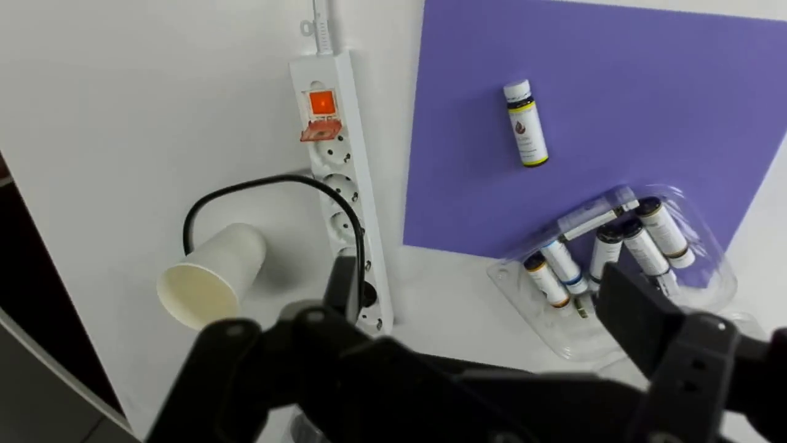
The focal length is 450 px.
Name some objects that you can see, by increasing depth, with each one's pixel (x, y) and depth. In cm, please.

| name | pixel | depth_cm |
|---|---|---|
| purple paper sheet | [695, 104] | 39.7 |
| white power strip | [324, 85] | 40.5 |
| small white bottle | [529, 135] | 41.1 |
| small white bottle | [667, 235] | 43.6 |
| small white bottle | [644, 249] | 44.5 |
| small white bottle | [556, 253] | 46.3 |
| small white bottle | [536, 265] | 47.5 |
| white paper cup | [209, 285] | 49.7 |
| clear plastic container | [574, 331] | 54.0 |

